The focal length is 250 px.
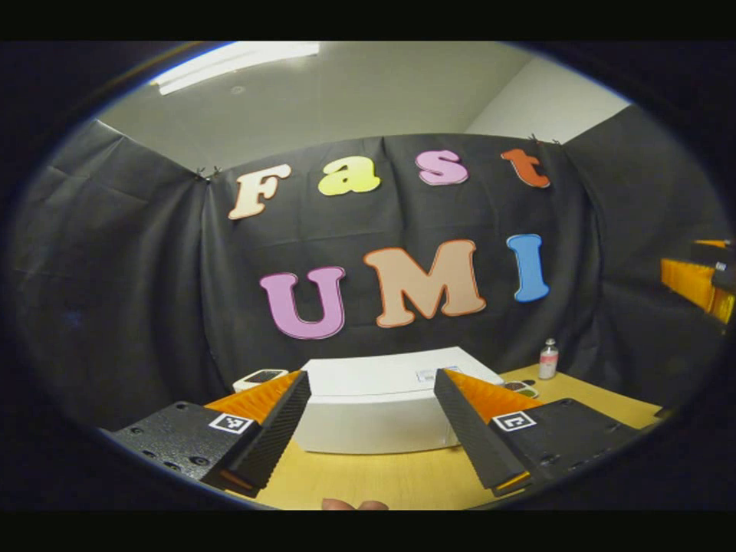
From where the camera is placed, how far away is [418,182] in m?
0.698

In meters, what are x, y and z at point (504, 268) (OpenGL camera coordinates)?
(0.413, 0.028, -0.662)

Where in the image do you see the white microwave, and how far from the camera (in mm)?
(379, 406), 298 mm

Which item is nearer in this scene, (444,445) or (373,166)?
(444,445)

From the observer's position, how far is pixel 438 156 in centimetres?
70.5

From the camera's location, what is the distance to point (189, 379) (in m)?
0.638

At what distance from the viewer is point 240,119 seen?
1.237m

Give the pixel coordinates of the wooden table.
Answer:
(372, 479)

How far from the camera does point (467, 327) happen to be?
0.661 m

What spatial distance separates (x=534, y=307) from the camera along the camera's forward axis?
622 millimetres

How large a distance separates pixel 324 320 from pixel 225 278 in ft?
1.214

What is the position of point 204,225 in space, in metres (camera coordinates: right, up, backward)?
(-0.589, 0.213, -0.721)

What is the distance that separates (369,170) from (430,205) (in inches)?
9.15

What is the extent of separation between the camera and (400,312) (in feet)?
2.180

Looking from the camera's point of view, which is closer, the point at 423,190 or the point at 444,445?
the point at 444,445

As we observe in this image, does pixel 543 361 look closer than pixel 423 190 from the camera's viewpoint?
Yes

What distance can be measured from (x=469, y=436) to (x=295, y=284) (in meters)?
0.672

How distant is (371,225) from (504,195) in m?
0.462

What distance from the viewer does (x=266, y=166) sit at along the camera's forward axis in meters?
0.735
